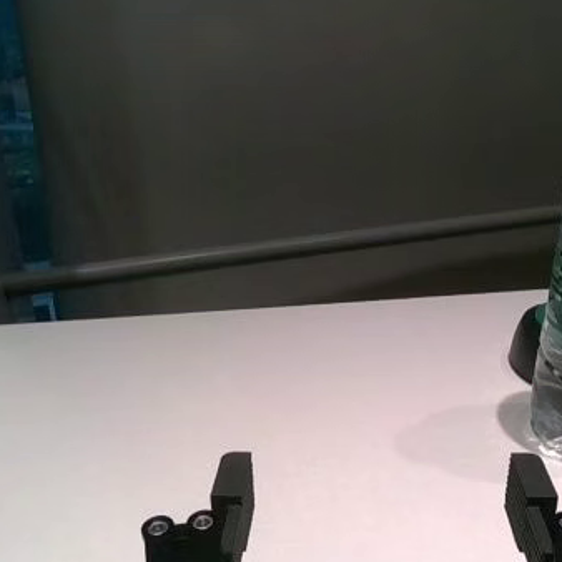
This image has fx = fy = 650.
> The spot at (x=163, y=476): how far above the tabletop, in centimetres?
0.0
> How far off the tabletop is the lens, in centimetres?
21.4
